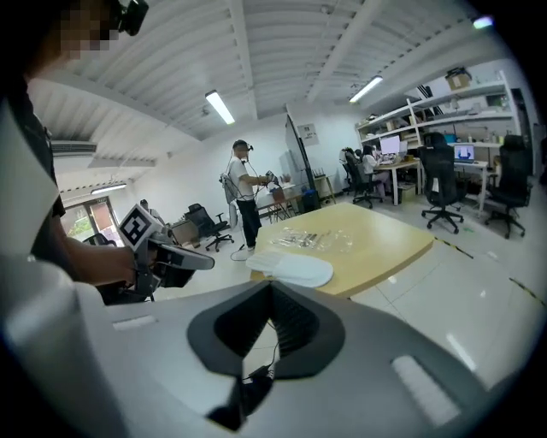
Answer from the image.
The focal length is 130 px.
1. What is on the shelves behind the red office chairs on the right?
The office chairs there are black, not red.
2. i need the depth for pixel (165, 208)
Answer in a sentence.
The depth of pixel (165, 208) is 11.6 ft.
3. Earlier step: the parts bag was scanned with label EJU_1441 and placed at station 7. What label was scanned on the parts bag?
EJU_1441
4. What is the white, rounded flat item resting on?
The pale yellow table.
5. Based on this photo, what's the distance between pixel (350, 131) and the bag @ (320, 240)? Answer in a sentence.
Measured point to point, pixel (350, 131) and the bag @ (320, 240) are 14.7 ft apart.
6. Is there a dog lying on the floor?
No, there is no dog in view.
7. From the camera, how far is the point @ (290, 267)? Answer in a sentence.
Seen from the camera, the point @ (290, 267) lies at a depth of 1.2 ft.
